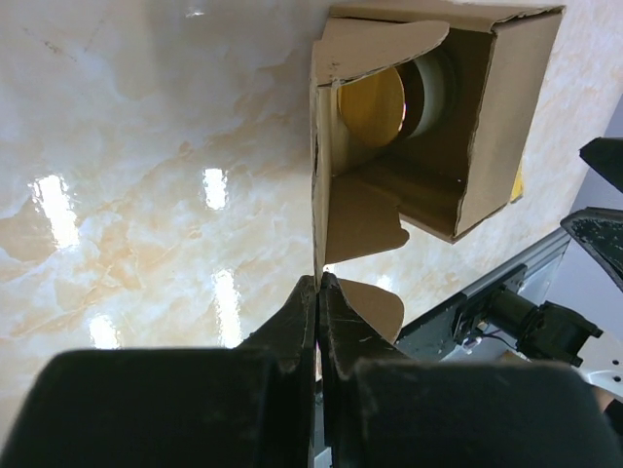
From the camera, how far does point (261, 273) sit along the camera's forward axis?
275mm

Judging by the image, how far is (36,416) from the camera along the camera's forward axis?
3.1 cm

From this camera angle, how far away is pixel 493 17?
0.152m

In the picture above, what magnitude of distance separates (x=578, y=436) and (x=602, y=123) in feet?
2.419

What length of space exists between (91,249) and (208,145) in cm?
8.0

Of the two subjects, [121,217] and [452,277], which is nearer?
[121,217]

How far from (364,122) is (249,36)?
0.081 meters

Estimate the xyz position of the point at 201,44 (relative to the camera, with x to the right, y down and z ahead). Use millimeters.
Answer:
(-55, -91, 181)

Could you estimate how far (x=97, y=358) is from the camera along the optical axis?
34mm

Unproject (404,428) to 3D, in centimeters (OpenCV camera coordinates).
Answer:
(0.7, 1.5, 3.0)

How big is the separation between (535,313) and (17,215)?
608mm

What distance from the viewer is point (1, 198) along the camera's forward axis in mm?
159

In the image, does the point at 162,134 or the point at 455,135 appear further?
the point at 455,135

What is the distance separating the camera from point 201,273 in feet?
0.794

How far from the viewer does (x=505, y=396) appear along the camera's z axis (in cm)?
3.2

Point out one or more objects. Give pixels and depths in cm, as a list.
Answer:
- open box (506, 117): 18.7 cm

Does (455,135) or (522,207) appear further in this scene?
(522,207)

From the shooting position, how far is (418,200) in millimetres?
231
